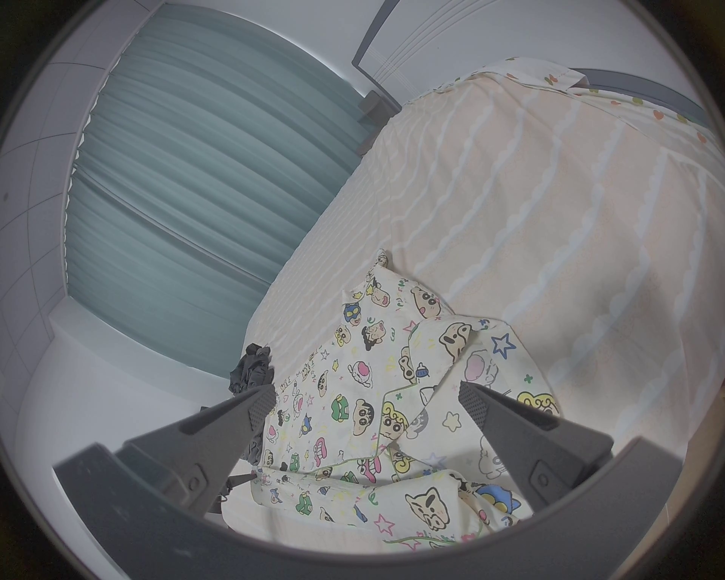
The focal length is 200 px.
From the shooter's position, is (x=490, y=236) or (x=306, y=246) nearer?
(x=490, y=236)

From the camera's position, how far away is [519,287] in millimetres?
180

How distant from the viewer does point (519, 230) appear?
19.3cm

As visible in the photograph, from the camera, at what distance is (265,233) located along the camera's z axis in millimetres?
1451

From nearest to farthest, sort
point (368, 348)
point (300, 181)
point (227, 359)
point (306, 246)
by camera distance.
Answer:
1. point (368, 348)
2. point (306, 246)
3. point (300, 181)
4. point (227, 359)

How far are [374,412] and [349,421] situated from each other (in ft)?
0.192

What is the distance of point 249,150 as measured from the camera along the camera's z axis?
1.086 metres

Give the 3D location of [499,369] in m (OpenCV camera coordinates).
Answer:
(0.135, 0.078, 0.160)

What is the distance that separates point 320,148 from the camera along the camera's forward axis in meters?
1.232

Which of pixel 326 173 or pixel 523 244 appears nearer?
pixel 523 244

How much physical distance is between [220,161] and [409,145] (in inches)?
55.51

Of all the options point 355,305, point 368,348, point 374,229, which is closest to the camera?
point 368,348

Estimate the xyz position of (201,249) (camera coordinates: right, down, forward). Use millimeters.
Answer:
(-1330, -339, 1314)

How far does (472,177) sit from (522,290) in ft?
0.674

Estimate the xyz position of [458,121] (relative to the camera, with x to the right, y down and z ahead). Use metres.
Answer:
(0.183, -0.319, 0.275)

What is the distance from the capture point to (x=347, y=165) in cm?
136.6

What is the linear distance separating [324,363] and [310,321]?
0.187m

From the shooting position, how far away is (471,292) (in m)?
0.228

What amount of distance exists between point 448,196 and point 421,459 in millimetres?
393

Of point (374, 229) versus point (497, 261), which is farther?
point (374, 229)

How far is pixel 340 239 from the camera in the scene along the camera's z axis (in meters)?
0.680

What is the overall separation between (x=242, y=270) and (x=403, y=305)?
1.676 meters

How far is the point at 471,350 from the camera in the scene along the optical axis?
19.0cm
